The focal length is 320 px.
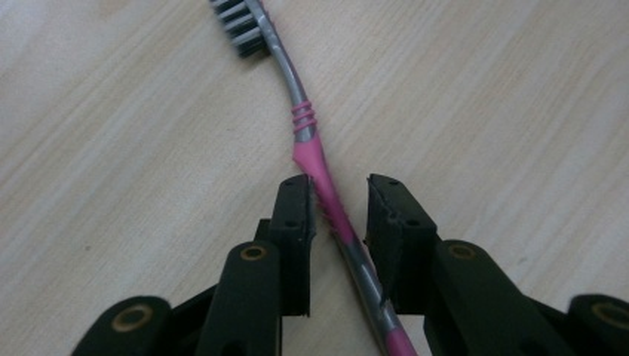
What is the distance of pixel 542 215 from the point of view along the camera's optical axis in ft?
0.40

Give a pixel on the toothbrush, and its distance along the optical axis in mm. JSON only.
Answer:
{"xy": [316, 157], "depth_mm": 116}

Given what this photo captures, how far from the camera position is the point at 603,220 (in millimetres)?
121

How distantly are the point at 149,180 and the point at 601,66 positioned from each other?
18.3cm

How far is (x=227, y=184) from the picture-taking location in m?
0.12

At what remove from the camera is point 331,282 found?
0.12m

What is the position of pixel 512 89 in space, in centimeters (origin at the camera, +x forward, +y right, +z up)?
(12.7, 7.8, 3.5)

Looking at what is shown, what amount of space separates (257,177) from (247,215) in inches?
0.58

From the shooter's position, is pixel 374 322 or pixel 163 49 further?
pixel 163 49

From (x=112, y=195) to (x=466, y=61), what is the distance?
0.477ft

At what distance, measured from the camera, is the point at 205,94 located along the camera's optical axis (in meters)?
0.12

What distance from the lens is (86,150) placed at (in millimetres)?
120

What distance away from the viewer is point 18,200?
0.12 m

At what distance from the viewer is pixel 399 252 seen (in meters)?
0.07

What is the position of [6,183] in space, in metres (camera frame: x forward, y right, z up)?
(0.118, -0.113, -0.002)

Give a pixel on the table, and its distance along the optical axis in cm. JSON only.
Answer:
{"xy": [506, 97], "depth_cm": 12.6}

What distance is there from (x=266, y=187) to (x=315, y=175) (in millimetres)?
19
